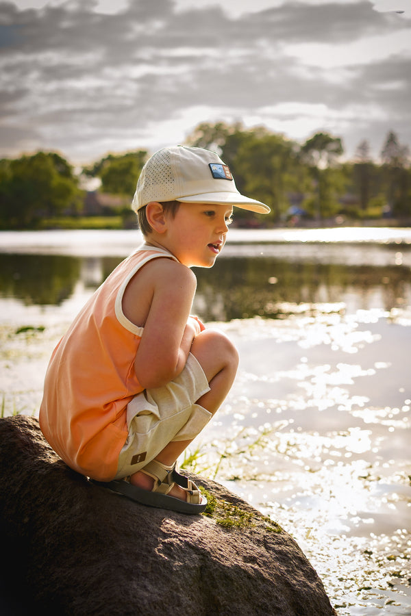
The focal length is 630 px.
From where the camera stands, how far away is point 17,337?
7.36 metres

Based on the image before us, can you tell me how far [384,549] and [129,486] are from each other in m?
1.36

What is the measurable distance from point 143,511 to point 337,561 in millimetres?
1076

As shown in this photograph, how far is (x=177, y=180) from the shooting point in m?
2.23

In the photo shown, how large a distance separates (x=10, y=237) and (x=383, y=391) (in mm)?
39164

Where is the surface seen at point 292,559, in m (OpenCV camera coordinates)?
(0.33, 0.96, 2.40)

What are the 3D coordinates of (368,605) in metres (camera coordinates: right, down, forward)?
(0.64, 1.17, 2.48)

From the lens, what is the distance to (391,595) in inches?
100

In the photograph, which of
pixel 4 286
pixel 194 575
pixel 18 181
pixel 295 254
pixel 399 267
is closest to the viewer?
pixel 194 575

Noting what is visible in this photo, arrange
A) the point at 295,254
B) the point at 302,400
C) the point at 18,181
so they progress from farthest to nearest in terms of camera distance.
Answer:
the point at 18,181 > the point at 295,254 > the point at 302,400

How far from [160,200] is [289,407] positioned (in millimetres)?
2898

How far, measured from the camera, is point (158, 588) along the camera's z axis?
6.33 ft

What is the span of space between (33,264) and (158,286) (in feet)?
53.3

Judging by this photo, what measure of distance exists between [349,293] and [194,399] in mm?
9277

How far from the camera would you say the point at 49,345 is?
686 cm

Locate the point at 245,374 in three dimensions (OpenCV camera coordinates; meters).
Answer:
(0.36, 0.60, 5.65)

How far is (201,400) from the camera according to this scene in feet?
7.59

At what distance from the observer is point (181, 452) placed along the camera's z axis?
2.37 metres

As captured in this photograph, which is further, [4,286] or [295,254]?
[295,254]

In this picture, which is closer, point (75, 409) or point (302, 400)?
point (75, 409)

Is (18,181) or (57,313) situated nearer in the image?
(57,313)

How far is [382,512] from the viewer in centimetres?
324

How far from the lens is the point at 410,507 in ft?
10.8
